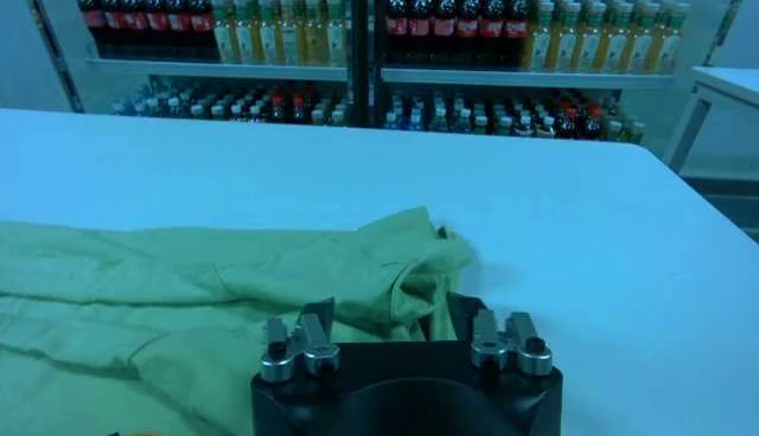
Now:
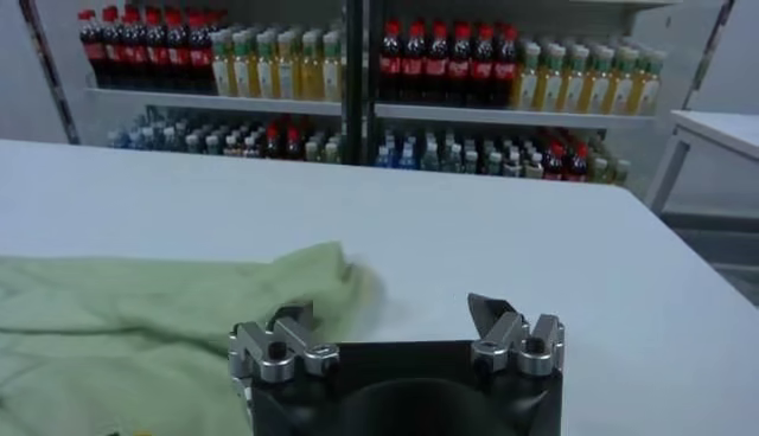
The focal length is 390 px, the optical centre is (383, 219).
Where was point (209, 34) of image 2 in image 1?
out of view
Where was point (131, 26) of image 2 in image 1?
out of view
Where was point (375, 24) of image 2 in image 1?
out of view
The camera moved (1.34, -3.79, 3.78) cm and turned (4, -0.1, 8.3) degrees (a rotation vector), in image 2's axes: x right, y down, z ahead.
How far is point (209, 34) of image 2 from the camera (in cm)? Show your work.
Same point in image 1: out of view, so can't triangulate
Depth ≈ 123.7 cm
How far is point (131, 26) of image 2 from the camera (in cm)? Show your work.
Same point in image 1: out of view, so can't triangulate
Depth ≈ 123.7 cm
